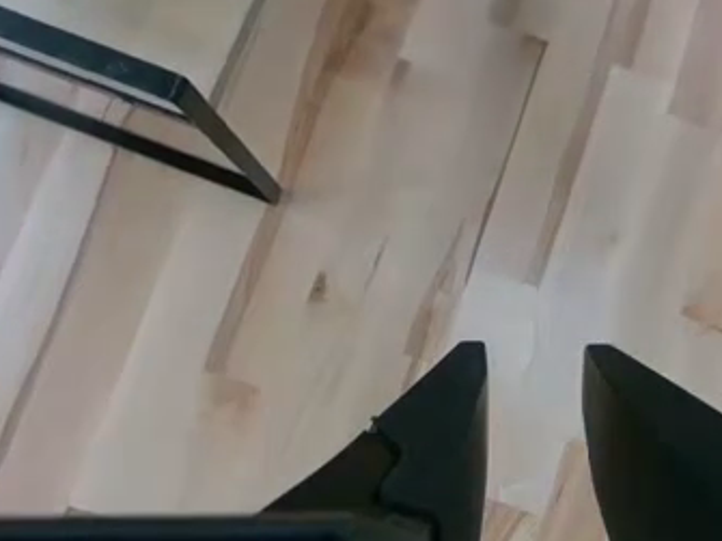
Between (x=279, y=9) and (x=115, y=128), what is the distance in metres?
0.125

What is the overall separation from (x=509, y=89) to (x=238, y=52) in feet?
0.653

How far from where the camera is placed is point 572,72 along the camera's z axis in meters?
0.433

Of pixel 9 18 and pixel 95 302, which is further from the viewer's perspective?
pixel 95 302

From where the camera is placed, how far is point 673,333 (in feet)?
1.344

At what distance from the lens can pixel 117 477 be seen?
433 mm

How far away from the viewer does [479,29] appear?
0.441m

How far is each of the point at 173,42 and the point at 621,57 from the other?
282mm

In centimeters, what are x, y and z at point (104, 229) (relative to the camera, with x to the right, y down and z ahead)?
(-15.2, -2.5, 44.9)

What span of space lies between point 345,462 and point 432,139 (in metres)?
0.385

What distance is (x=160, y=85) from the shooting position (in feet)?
0.868

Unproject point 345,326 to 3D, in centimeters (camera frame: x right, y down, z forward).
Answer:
(-0.7, 3.4, 43.0)

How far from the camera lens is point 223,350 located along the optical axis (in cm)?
43.5

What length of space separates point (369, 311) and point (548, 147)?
15.2 centimetres

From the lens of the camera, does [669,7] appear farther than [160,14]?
Yes

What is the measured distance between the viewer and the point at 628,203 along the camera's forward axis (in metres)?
0.421

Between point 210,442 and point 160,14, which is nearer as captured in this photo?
point 160,14

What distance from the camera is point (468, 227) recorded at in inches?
16.89

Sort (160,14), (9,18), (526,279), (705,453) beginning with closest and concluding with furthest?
(705,453), (9,18), (160,14), (526,279)

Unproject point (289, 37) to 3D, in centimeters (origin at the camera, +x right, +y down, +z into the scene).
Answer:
(-4.4, -14.8, 45.2)

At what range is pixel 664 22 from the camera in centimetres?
43.1

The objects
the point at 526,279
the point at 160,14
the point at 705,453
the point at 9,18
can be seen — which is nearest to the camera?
the point at 705,453

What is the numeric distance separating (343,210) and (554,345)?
0.506ft
